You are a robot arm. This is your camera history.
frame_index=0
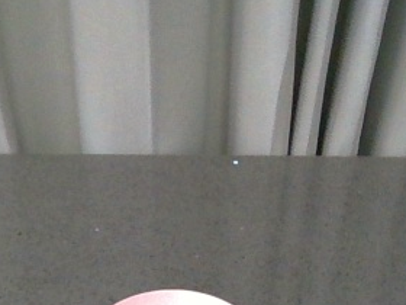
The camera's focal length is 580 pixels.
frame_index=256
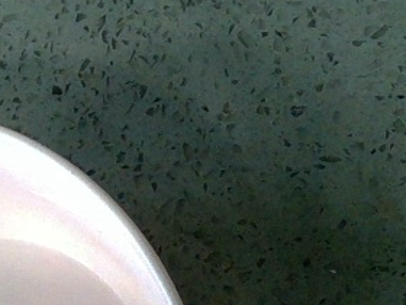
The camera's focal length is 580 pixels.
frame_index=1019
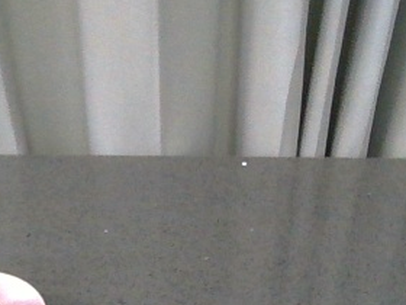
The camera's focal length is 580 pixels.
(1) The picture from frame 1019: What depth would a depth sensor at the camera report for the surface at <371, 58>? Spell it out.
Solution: six hundred sixty-one millimetres
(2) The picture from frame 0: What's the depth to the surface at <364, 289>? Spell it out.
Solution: four hundred ninety-nine millimetres
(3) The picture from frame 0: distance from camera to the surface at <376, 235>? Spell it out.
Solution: five hundred seventy-nine millimetres
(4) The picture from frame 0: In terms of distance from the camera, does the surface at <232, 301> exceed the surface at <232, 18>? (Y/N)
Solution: N
